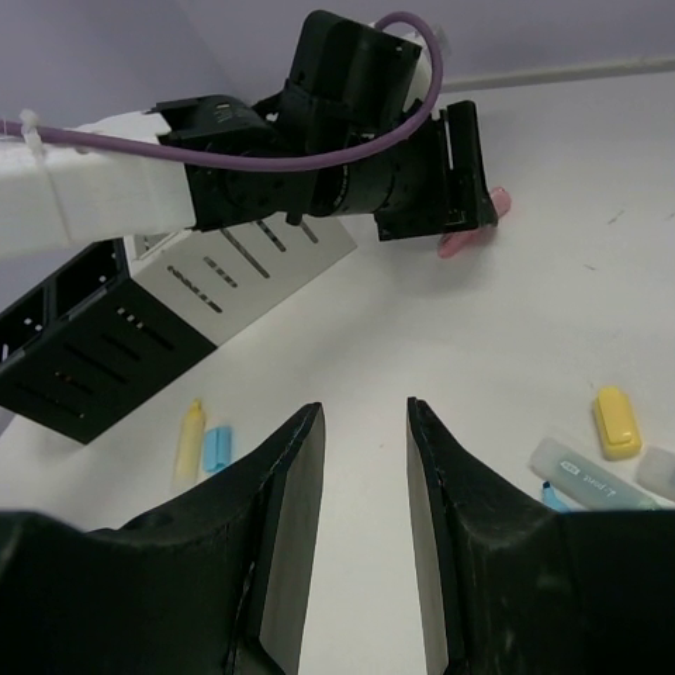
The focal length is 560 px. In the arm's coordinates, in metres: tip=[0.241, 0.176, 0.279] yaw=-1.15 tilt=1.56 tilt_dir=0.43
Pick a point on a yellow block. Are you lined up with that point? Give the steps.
Yellow block: pixel (616, 425)
Where the gripper would land if lowered straight down: (560, 618)
Gap right in the picture ≈ 0.063 m
Gap up in the picture ≈ 0.106 m
Picture right, in the arm's axes = (cos(yaw), sin(yaw)) = (cos(-1.15), sin(-1.15)) = (0.408, -0.913)
Picture up, in the arm's axes = (-sin(yaw), cos(yaw)) = (0.913, 0.408)
Move = gap right × picture right + gap up × picture up = 0.063 × (0.408, -0.913) + 0.106 × (0.913, 0.408) = (0.122, -0.014) m
Goal = tip + move = (0.241, 0.176) + (0.122, -0.014) = (0.363, 0.162) m
Length of the move = √(0.122² + (-0.014)²) = 0.123 m
Lined up (within 0.02 m)? 0.123 ≥ 0.02, so no
